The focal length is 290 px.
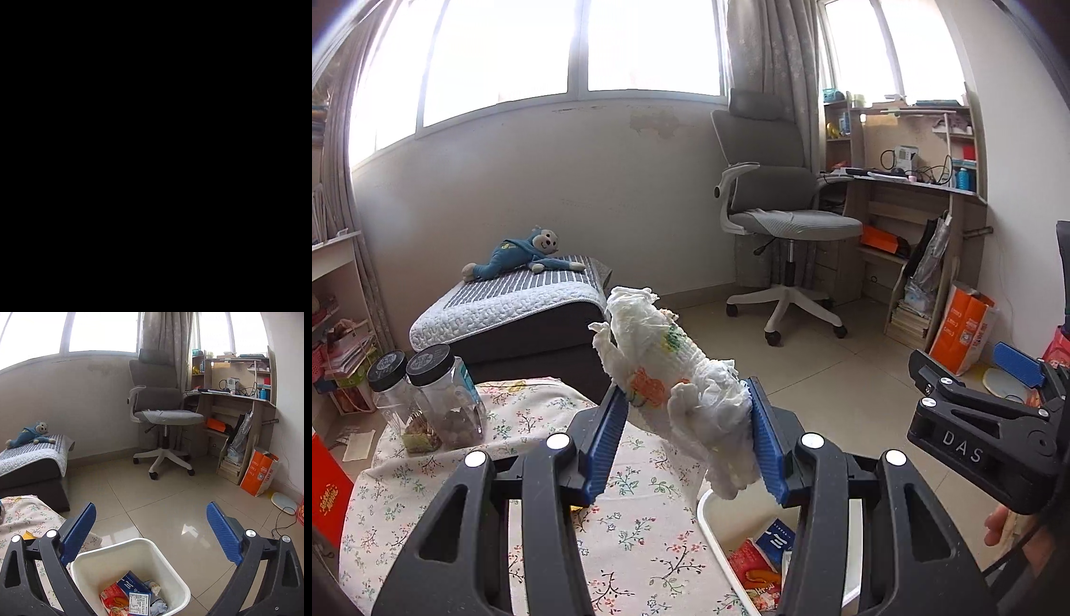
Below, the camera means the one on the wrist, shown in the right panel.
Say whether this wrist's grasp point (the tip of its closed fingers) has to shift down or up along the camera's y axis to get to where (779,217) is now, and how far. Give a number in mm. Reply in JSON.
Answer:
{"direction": "up", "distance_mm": 361}

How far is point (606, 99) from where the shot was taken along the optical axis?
0.990 m

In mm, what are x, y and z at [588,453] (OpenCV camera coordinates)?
(-27, 39, 71)

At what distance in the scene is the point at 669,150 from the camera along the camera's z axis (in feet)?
3.891

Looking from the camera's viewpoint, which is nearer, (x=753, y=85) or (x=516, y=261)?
(x=516, y=261)

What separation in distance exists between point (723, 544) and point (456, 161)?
1507 mm

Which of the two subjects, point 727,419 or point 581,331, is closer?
point 727,419

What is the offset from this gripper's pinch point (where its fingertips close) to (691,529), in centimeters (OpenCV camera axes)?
(0.7, 20.6, 13.3)

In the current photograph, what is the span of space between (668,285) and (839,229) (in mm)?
831

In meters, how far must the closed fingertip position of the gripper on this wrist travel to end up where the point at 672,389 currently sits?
0.038

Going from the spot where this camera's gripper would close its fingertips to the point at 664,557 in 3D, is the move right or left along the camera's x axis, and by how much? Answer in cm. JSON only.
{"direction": "left", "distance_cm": 2.1}

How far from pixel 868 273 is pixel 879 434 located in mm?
1174

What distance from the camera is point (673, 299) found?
1.456m

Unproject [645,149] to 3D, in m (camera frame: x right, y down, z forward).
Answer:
(-0.174, -0.727, 1.147)

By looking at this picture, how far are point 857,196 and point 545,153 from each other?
58.89 inches

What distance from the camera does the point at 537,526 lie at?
0.141ft

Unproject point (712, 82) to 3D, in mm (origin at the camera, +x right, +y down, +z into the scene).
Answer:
(141, -1182, 1148)

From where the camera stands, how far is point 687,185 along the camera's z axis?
1.280m

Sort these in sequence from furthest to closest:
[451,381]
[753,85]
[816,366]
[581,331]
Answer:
[753,85]
[816,366]
[581,331]
[451,381]

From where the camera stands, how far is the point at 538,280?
0.745 metres

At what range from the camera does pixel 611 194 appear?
116.6 cm

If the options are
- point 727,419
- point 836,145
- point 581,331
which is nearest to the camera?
point 727,419

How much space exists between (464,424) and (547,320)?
0.327 meters

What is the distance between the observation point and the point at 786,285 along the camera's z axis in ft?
4.193

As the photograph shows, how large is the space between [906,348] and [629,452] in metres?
1.218

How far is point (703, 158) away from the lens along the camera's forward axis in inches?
49.52

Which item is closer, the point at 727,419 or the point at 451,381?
the point at 727,419
